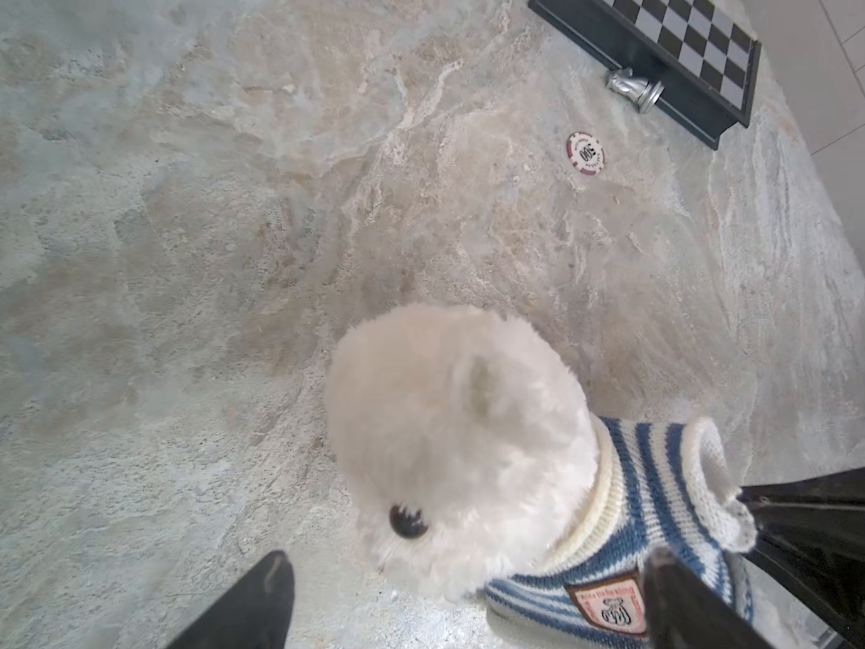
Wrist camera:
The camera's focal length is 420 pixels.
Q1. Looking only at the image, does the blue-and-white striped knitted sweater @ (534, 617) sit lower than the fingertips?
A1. Yes

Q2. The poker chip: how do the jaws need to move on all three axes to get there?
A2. Right 116 millimeters, up 52 millimeters, forward 356 millimeters

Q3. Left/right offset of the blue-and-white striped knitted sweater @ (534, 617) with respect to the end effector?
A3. Right 35 millimeters

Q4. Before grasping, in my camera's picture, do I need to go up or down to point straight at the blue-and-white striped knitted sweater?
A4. Down

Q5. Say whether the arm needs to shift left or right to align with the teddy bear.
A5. Right

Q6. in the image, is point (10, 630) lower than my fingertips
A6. Yes

